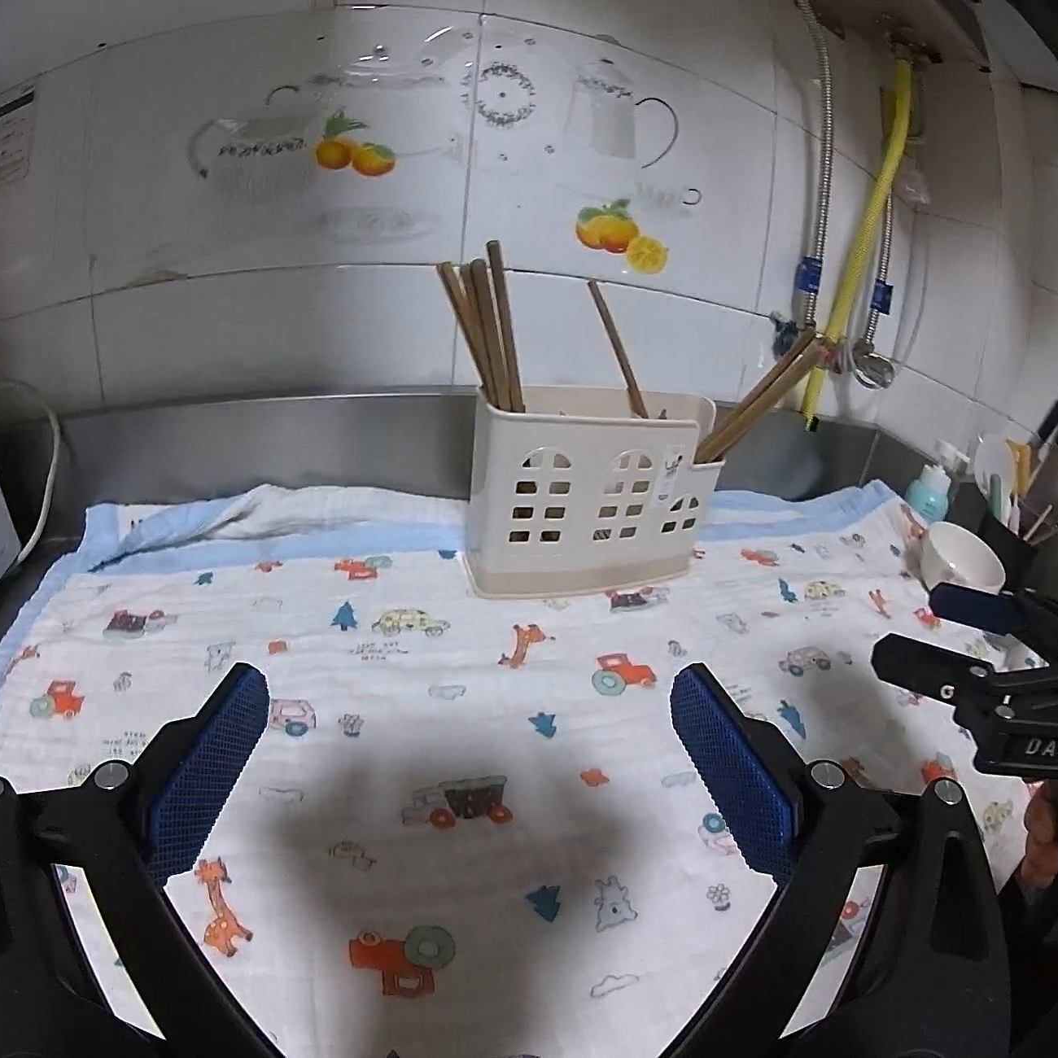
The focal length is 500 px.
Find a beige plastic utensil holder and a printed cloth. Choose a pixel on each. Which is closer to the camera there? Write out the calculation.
Beige plastic utensil holder: at (588, 497), depth ≈ 33.4 cm
Printed cloth: at (471, 842), depth ≈ 20.4 cm
Compare the depths: 20.4 < 33.4
Answer: printed cloth
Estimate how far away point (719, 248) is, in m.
0.408
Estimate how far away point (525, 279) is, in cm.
39.7
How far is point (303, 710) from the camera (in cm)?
26.2
